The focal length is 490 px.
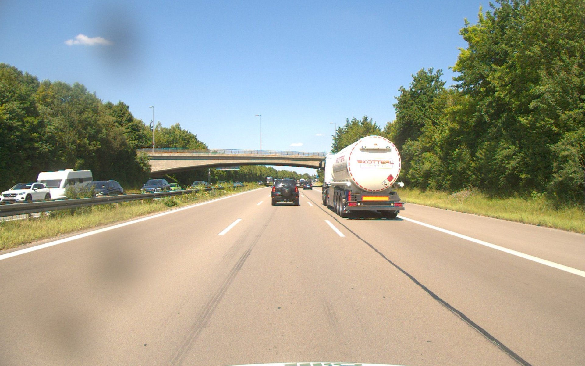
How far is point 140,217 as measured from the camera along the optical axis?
20.1 metres

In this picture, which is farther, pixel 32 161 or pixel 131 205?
pixel 32 161

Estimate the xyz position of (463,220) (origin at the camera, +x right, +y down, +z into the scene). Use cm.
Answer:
(679, 157, 2015)

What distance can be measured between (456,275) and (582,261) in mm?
3504

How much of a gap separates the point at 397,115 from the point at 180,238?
4615 centimetres

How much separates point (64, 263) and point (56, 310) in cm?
344

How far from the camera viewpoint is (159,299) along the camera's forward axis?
6.32 metres

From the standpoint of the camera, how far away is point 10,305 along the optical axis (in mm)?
5941

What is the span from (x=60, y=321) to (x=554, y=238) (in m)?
13.3

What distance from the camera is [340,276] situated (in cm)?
795

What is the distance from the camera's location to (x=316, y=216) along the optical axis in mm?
21633

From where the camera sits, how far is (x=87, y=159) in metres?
72.0

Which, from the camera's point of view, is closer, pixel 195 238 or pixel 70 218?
pixel 195 238

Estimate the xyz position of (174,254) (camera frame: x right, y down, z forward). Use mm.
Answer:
(-2550, 1463, 10190)

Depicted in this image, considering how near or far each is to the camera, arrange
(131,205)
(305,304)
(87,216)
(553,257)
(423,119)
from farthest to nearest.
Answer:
1. (423,119)
2. (131,205)
3. (87,216)
4. (553,257)
5. (305,304)

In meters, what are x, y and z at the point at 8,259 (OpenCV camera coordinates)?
(-5.52, 1.45, 9.41)

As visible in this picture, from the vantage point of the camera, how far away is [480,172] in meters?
36.9

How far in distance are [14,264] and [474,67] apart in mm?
33697

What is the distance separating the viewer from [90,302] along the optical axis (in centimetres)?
621

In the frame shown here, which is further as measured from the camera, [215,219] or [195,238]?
[215,219]

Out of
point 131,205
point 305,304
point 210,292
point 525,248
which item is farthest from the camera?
point 131,205

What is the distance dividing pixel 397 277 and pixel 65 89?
69.9 metres

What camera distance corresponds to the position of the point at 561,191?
25.5 meters
